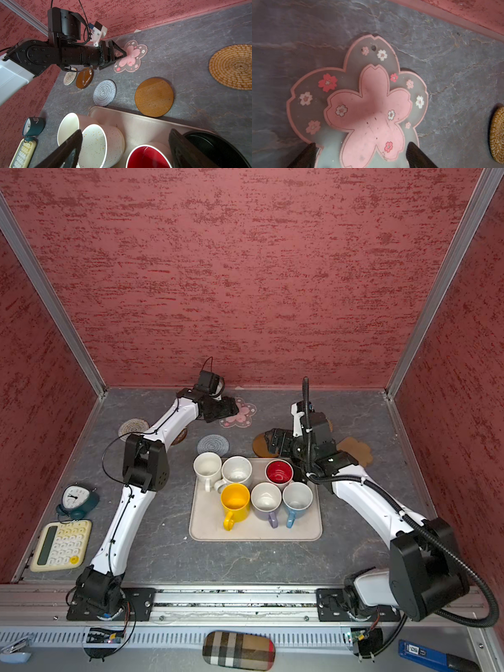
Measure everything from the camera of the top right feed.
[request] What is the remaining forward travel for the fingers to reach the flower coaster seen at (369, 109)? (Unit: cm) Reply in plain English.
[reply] The approach depth from the fingertips to the flower coaster seen at (369, 109) is about 3.3 centimetres.
